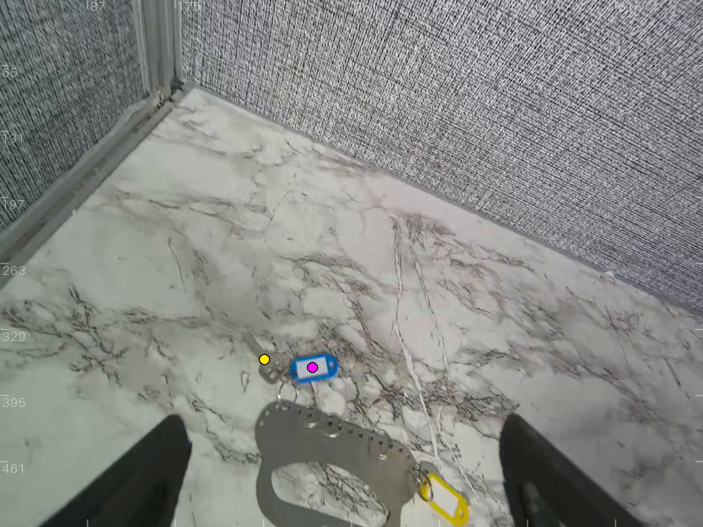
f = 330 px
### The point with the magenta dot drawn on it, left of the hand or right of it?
left

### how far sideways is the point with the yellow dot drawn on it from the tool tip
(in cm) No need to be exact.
left by 7

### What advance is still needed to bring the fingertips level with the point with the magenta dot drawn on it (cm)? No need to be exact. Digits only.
17

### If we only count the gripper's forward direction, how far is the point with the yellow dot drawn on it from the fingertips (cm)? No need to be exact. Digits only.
17

